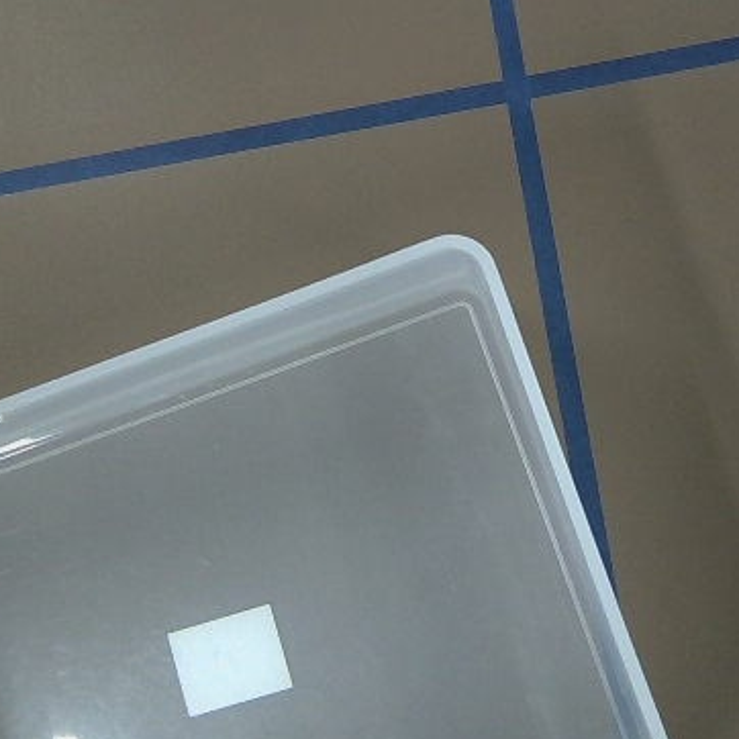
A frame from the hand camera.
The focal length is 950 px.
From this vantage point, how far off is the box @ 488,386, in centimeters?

Its depth is about 38.8 centimeters.

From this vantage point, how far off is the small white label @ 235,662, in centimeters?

Its depth is about 38.3 centimeters.

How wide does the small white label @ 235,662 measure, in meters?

The small white label @ 235,662: about 0.043 meters.

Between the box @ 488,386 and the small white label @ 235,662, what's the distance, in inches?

My estimate is 5.9 inches.

